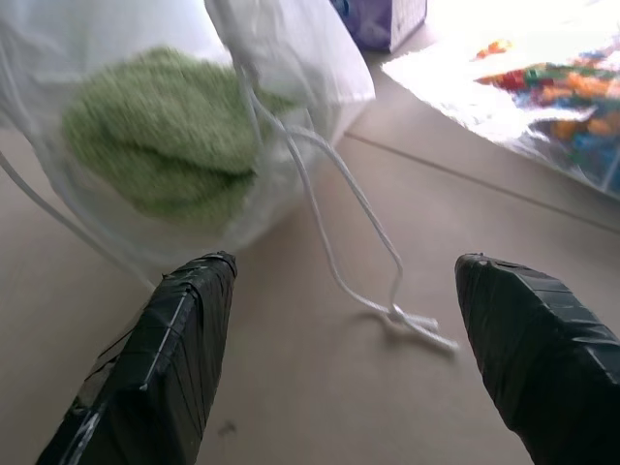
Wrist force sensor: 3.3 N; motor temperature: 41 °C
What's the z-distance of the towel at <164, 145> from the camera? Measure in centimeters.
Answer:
15.0 centimeters
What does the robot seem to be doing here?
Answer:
It seems to be reaching for the white cords of a bag with a green cloth in it, perhaps to pull them.
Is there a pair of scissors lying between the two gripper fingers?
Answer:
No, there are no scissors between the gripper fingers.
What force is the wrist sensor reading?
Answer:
The wrist force sensor reads 3.3 N.
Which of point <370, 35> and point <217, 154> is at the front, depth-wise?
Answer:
point <217, 154>
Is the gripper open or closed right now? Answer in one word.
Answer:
Open
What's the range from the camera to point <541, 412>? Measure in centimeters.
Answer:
6.5 centimeters
